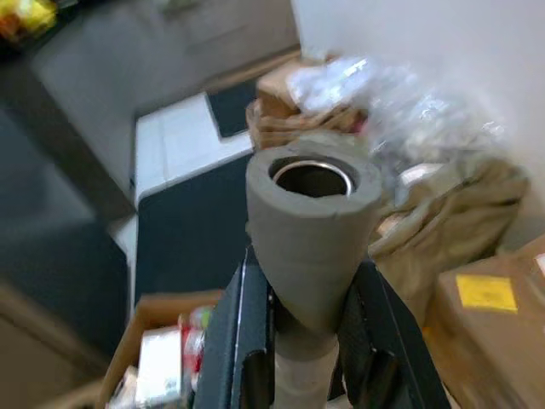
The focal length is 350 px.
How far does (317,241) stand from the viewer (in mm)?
63

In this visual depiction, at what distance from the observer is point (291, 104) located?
1.055 meters

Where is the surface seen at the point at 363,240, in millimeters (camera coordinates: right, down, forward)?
(18, 8, 69)

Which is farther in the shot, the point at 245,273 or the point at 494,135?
the point at 494,135

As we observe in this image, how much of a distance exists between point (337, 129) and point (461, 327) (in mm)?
604

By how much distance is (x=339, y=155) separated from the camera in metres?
0.076

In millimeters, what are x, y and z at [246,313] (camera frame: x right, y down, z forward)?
(-5, 23, 69)

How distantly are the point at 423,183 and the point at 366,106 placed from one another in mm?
366

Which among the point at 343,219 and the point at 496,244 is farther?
the point at 496,244

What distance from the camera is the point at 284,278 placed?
0.072 meters

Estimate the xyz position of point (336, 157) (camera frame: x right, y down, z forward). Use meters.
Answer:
(0.014, -0.010, 0.075)

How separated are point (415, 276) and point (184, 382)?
62.5cm

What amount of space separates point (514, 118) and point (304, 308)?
81.8 cm

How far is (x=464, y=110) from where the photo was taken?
0.752 meters

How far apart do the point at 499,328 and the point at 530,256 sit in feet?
0.559

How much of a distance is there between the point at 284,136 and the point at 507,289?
2.303 feet

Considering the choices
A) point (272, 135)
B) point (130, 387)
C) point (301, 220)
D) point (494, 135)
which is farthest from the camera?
point (272, 135)

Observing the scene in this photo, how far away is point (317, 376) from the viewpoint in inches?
4.09

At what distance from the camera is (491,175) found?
669mm

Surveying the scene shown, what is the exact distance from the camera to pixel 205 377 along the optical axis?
64 mm

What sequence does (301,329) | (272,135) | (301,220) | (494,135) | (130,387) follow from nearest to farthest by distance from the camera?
(301,220)
(301,329)
(494,135)
(130,387)
(272,135)

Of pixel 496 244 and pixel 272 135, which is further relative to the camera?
pixel 272 135

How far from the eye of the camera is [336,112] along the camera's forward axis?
97.4 centimetres
